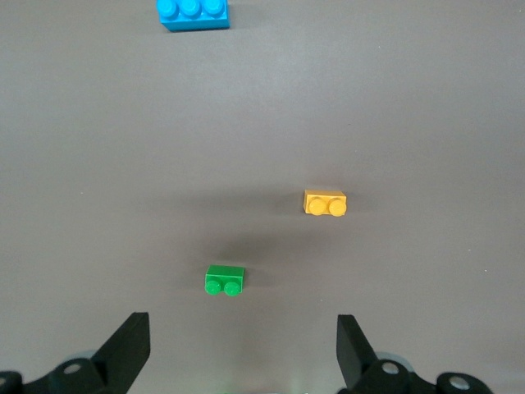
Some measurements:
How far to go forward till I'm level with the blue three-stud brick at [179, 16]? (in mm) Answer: 299 millimeters.
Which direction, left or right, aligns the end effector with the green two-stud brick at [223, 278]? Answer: Left.
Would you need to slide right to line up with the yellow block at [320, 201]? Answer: Yes.
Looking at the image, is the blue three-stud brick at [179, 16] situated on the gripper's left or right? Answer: Left.
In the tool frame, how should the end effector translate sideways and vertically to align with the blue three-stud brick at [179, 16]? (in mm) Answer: Left: 109 millimeters, up: 292 millimeters.
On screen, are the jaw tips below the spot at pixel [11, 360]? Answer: No.
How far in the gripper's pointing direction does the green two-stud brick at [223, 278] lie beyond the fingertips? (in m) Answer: 0.359 meters.
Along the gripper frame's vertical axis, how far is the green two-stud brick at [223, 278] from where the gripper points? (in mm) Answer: Down: 100 millimeters.
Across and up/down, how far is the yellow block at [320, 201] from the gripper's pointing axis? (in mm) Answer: Right: 95 millimeters, up: 32 millimeters.
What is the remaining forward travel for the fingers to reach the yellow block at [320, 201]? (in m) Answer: 0.331 meters.
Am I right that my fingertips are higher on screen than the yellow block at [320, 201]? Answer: No.
